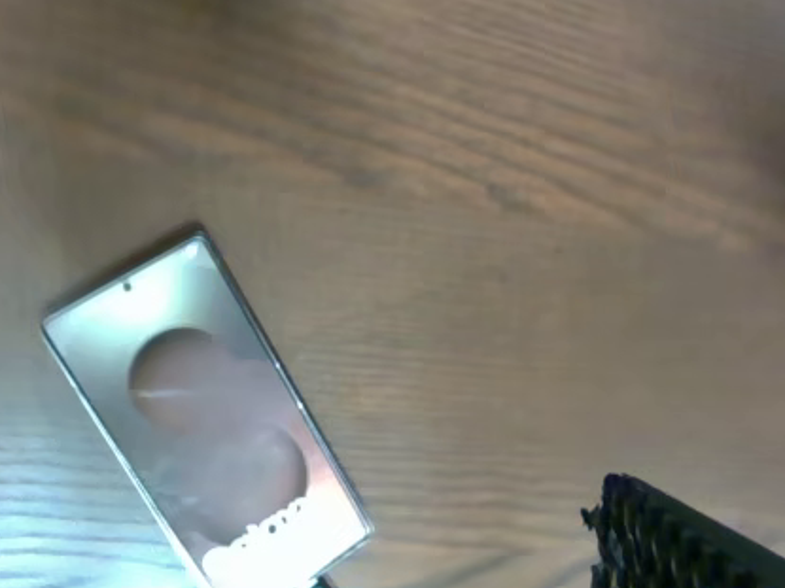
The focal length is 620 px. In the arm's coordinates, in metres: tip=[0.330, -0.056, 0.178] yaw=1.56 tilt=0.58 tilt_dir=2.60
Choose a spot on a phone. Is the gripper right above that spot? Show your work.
Phone: pixel (157, 341)
Spot straight below the gripper: (175, 383)
Gap right in the image ≈ -0.008 m
Gap up in the image ≈ 0.018 m
Image right, in the arm's axes = (cos(yaw), sin(yaw)) = (cos(1.56), sin(1.56)) = (0.011, 1.000)
Image up, in the arm's axes = (-sin(yaw), cos(yaw)) = (-1.000, 0.011)
Move = gap right * image right + gap up * image up = -0.008 * (0.011, 1.000) + 0.018 * (-1.000, 0.011) = (-0.018, -0.008) m
New position = tip + move = (0.330, -0.056) + (-0.018, -0.008) = (0.312, -0.064) m
Distance to move = sqrt((-0.018)^2 + (-0.008)^2) = 0.01970 m
Lined up (within 0.02 m)? 0.01970 < 0.02, so yes
